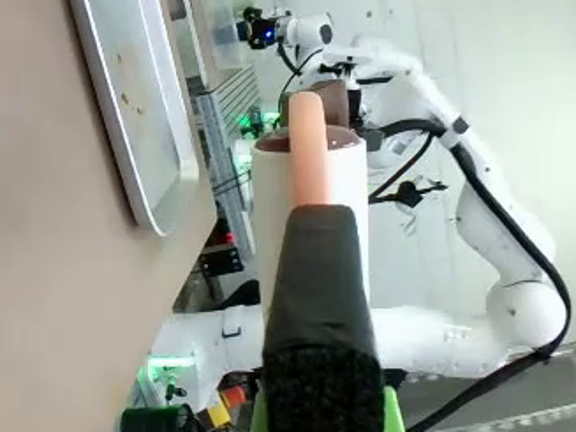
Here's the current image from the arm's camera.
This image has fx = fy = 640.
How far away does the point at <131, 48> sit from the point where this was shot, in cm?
86.4 cm.
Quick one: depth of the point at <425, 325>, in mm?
1009 mm.
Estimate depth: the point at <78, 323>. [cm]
59.6 cm.
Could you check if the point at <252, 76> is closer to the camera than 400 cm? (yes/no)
Yes.
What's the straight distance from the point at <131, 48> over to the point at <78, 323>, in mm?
435 mm.
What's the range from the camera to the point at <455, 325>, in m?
1.010 m.
